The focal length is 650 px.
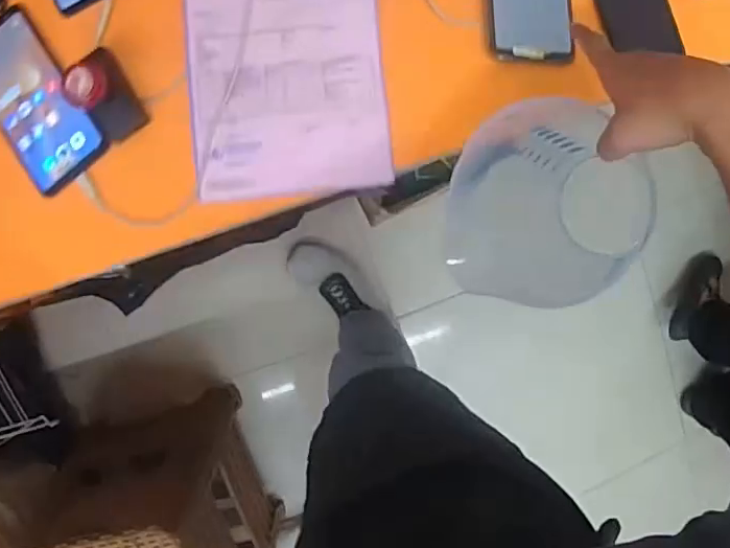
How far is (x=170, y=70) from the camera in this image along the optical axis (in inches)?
19.34

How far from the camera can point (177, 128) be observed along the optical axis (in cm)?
49.7

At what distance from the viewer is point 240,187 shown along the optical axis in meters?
0.51

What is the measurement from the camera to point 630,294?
1.45m

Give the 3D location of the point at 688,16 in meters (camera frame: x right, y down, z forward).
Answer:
(0.318, -0.245, 0.535)

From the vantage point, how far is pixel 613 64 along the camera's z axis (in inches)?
16.07

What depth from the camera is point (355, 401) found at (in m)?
0.79

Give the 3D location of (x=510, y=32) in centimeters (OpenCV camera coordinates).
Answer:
(12.3, -20.1, 50.6)

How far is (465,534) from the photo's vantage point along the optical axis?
20.66 inches

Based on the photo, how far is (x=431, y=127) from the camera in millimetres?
521

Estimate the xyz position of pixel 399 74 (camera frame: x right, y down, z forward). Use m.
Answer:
(0.028, -0.163, 0.510)

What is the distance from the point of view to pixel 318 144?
51.1 centimetres
